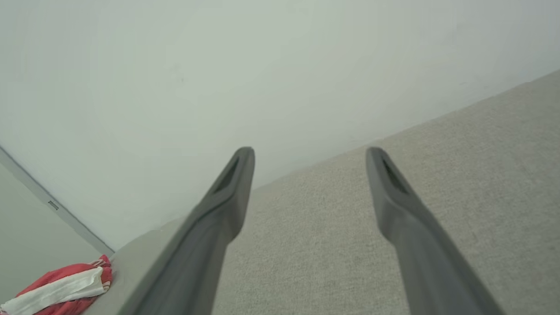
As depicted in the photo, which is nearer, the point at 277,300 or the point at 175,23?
the point at 277,300

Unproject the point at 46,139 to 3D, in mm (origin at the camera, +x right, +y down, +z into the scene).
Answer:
(-678, -55, 858)

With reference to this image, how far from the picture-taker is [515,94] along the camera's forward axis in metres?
0.343

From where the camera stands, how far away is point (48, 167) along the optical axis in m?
0.923

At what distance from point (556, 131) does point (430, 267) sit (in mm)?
314

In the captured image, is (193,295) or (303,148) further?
(303,148)

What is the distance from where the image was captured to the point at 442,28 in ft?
1.514

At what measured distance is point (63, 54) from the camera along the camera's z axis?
691 mm

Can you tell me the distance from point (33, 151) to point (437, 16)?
114.7cm

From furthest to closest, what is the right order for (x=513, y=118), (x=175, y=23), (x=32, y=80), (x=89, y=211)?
(x=89, y=211)
(x=32, y=80)
(x=175, y=23)
(x=513, y=118)

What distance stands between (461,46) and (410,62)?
0.092m

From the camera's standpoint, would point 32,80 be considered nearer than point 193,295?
No

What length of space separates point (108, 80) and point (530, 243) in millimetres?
822

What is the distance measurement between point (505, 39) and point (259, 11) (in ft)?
1.488

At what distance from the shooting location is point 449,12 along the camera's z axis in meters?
0.446

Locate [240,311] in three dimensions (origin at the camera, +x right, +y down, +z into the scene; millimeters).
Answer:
(-41, 160, 303)

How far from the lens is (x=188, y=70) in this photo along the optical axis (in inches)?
24.78

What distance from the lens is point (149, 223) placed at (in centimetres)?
94.6

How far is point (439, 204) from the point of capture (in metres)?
0.264

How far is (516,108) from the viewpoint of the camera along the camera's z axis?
1.029 feet

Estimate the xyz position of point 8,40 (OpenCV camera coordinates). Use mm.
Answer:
(-674, -291, 708)

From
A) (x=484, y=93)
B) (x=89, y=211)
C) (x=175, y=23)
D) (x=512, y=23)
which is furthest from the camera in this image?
(x=89, y=211)

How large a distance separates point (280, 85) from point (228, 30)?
15.1 centimetres
